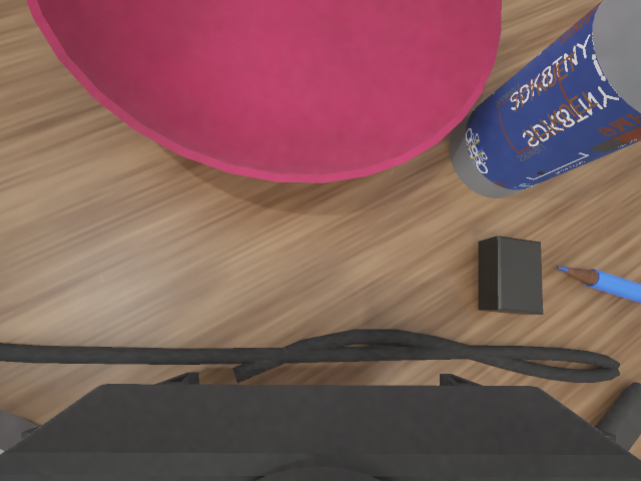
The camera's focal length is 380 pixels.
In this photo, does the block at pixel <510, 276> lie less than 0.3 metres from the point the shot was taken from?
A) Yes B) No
A) Yes
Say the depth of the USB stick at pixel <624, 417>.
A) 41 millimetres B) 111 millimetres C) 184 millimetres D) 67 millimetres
C) 184 millimetres
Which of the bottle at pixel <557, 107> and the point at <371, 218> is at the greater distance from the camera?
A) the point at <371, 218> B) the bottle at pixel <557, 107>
A) the point at <371, 218>
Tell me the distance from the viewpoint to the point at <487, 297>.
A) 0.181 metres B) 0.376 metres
A) 0.181 metres
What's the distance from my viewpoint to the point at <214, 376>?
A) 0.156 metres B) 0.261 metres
A) 0.156 metres
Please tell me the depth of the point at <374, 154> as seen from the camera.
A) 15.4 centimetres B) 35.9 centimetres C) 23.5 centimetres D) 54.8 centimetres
A) 15.4 centimetres
